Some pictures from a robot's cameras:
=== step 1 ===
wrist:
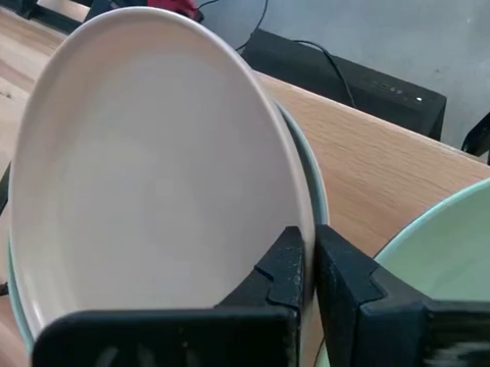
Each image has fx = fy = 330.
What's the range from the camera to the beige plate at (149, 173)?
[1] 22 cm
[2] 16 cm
2
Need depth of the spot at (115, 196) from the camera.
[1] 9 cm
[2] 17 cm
2
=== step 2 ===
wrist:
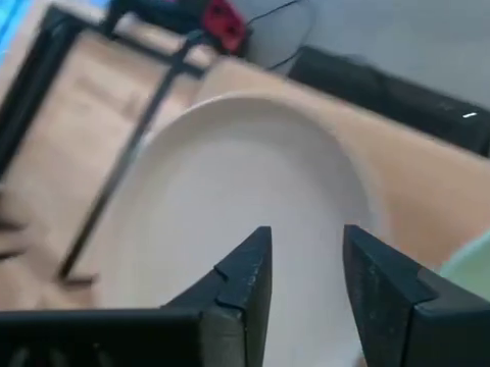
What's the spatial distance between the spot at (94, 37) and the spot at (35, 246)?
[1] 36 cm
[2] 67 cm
1
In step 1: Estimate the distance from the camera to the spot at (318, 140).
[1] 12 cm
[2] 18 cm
2
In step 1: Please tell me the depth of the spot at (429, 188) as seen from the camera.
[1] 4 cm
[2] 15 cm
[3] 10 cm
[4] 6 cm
2
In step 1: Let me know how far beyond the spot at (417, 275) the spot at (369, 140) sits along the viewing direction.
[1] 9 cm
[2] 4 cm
2
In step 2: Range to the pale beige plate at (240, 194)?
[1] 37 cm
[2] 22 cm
2
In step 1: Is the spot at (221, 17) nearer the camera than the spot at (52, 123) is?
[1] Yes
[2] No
2
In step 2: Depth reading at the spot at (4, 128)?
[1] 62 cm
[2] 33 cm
1
